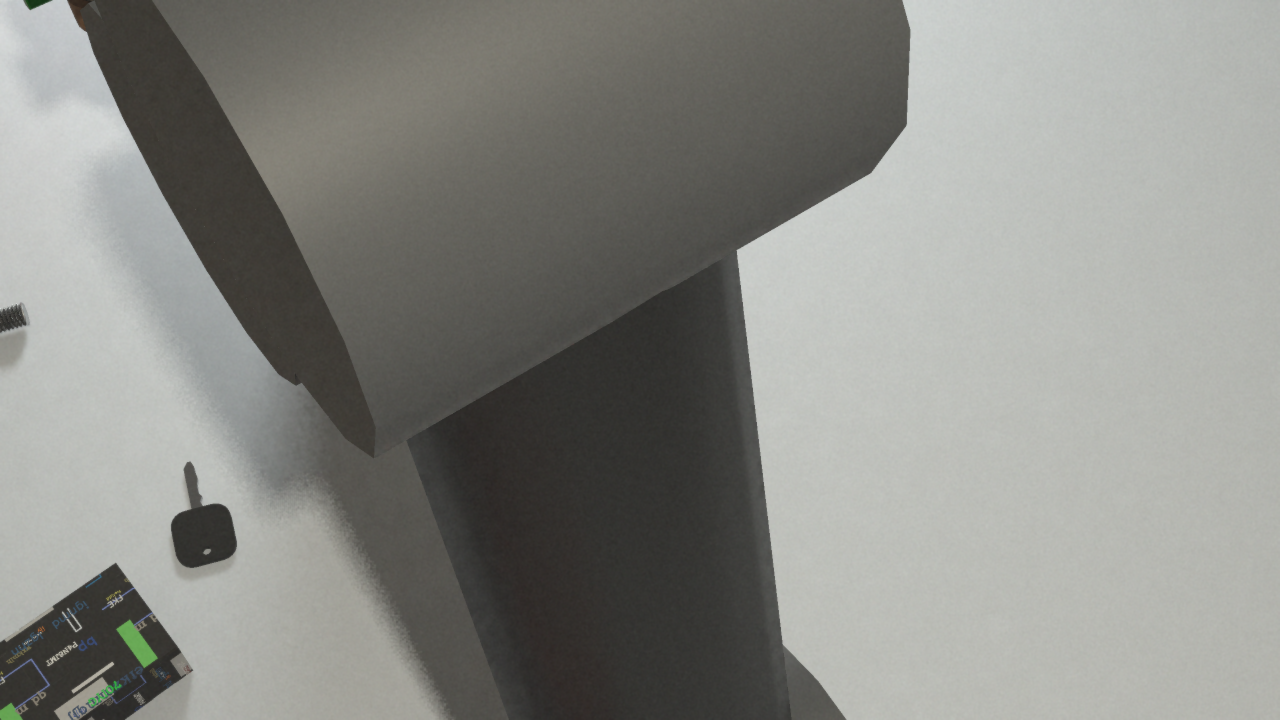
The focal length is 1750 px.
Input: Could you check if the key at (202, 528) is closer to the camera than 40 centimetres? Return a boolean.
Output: false
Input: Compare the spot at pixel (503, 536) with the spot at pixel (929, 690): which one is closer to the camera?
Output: the spot at pixel (503, 536)
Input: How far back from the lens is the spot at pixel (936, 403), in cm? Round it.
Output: roughly 85 centimetres
